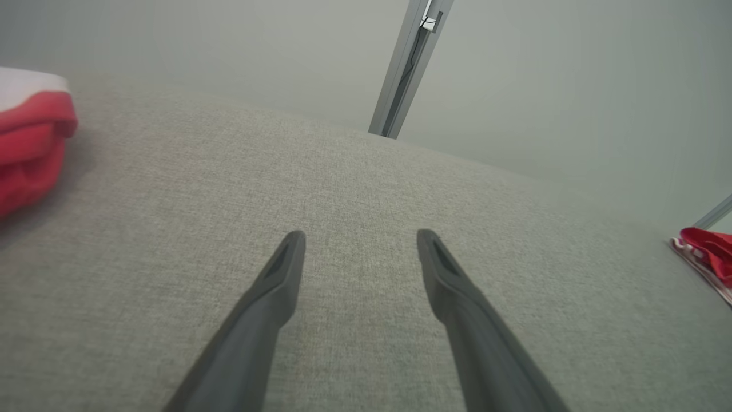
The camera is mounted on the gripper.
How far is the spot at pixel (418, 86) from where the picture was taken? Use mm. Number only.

576

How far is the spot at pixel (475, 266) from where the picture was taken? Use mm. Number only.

184

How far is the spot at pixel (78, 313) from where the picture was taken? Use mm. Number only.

99

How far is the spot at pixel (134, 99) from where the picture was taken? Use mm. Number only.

231

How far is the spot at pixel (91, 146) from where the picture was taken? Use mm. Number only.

166

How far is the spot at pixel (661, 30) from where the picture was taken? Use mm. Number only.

511

